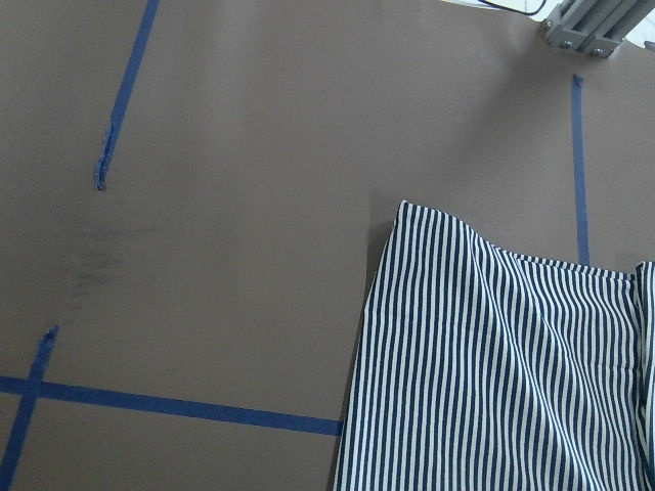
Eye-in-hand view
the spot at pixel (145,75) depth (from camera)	0.391 m
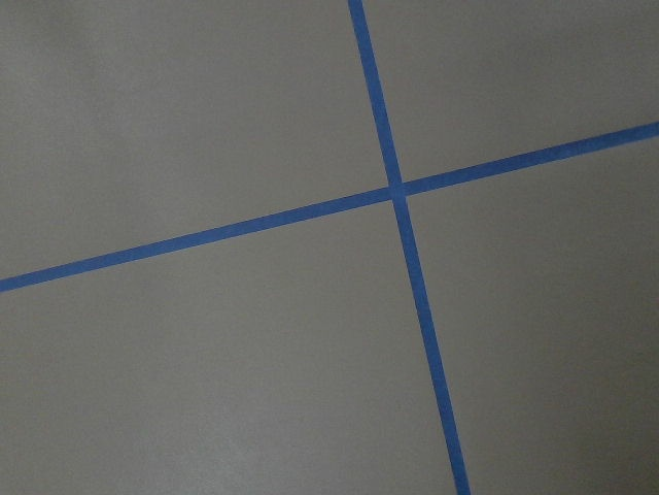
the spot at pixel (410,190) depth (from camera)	0.350 m
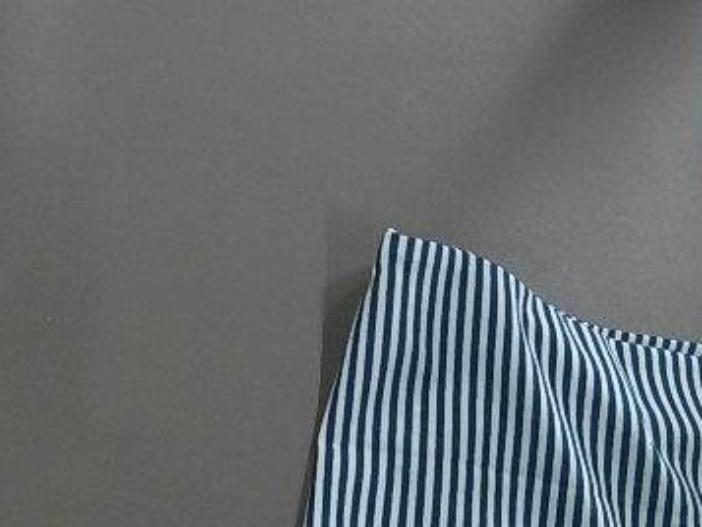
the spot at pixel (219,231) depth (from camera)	0.377 m
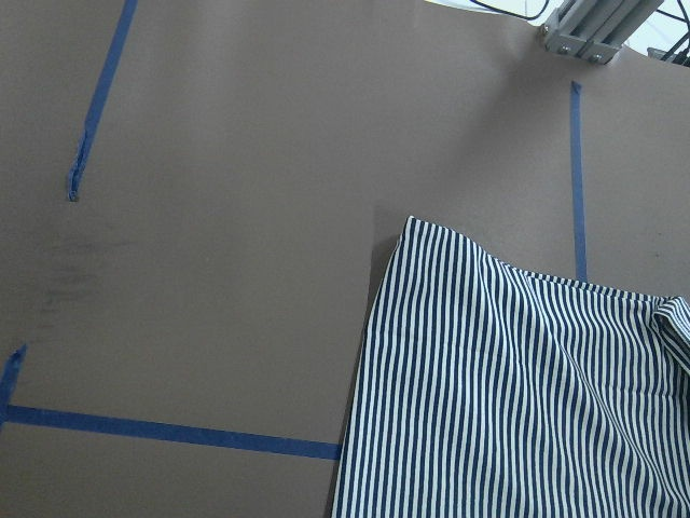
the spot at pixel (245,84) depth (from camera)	0.407 m
